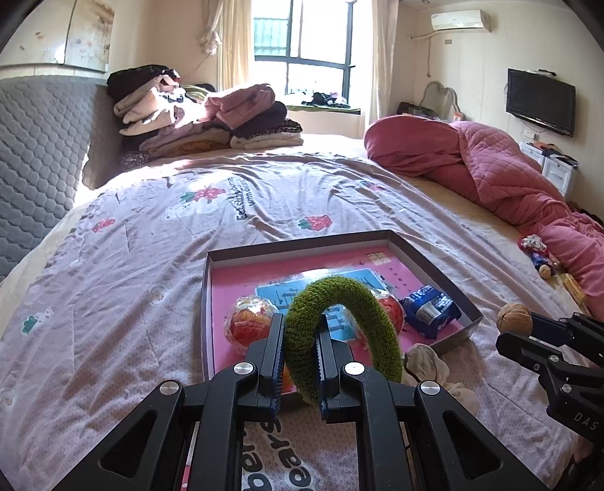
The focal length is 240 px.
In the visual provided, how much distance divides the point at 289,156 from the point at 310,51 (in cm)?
306.3

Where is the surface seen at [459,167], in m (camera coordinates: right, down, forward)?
(0.557, -0.283, 0.706)

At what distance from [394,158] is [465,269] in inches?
24.48

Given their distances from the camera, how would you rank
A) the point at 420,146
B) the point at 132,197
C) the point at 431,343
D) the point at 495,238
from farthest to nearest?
1. the point at 420,146
2. the point at 132,197
3. the point at 495,238
4. the point at 431,343

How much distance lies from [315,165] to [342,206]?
328 mm

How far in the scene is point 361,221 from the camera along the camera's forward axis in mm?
488

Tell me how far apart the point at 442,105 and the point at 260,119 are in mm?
2813

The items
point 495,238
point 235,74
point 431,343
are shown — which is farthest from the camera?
point 235,74

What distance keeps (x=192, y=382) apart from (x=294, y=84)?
11.934ft

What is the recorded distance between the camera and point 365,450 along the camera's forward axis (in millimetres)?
45

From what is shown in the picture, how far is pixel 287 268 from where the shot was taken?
1.141 ft

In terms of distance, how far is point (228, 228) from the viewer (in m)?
0.437

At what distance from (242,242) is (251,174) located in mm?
349

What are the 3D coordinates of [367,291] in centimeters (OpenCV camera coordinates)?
(3.4, 2.4, 12.5)

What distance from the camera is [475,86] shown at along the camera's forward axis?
1764 millimetres

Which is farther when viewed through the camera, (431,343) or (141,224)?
(141,224)

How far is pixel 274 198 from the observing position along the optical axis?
0.558 m

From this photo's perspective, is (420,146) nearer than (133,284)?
No

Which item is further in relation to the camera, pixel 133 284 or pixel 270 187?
pixel 270 187

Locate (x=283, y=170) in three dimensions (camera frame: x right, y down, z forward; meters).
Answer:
(-0.058, -0.234, 0.735)

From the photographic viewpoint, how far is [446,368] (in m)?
0.166

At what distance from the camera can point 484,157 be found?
626 mm

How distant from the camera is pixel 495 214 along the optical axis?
61.2 centimetres
